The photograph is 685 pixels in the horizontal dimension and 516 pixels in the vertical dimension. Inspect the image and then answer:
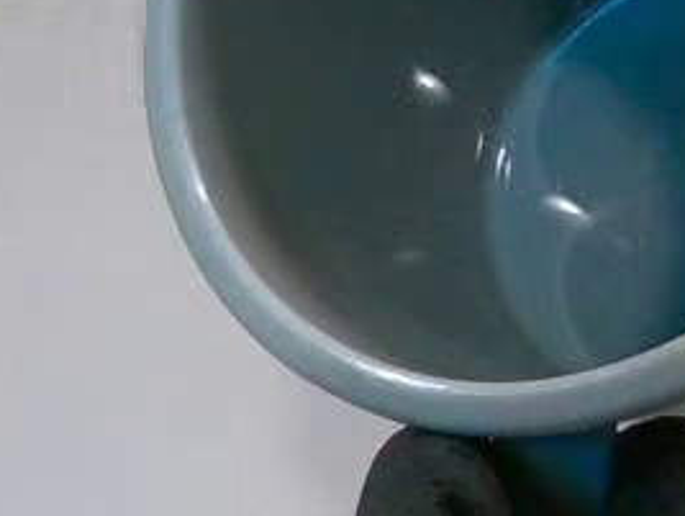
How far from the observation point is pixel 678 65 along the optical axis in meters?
0.14

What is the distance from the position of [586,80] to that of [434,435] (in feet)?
0.27

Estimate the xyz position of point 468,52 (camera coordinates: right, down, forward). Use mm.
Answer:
(18, -29, 150)

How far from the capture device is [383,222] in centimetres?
13.9

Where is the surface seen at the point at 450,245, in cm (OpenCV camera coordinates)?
(1.5, -0.2, 14.6)

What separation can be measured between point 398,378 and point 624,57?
0.08 meters

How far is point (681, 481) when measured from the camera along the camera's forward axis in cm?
7.2

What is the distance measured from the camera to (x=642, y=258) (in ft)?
0.47

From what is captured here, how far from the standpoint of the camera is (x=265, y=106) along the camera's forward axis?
0.400ft

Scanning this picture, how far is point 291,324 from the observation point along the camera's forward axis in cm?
9.2

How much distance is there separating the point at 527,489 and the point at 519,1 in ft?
0.28

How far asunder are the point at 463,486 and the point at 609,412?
1.2 cm

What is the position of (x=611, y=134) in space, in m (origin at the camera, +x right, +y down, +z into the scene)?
(0.039, -0.018, 0.148)

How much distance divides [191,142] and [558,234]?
6.4 cm

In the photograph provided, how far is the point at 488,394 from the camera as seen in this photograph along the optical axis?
81mm

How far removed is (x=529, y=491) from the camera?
3.33 inches

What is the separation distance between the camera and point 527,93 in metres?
0.15
